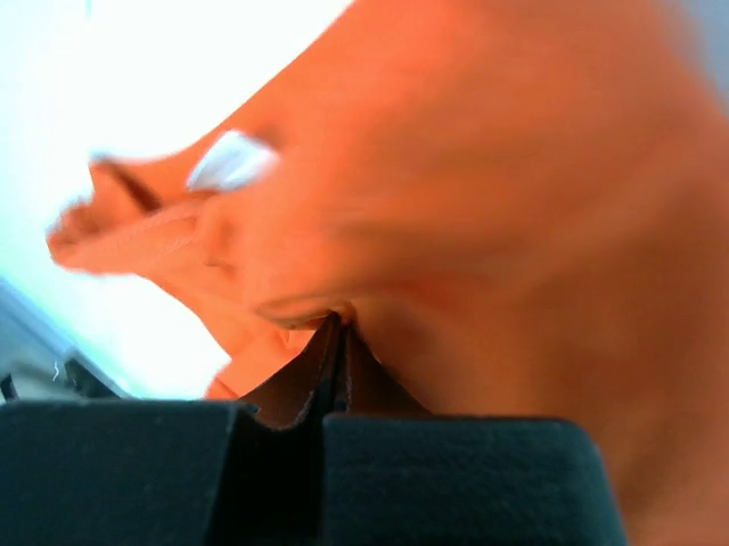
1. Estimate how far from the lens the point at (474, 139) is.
4.0in
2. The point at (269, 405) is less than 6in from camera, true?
Yes
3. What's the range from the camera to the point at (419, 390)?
5.4in
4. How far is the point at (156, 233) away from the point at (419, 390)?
4.9in
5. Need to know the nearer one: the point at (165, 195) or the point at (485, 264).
The point at (485, 264)
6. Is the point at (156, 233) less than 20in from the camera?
Yes
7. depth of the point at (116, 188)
7.1in
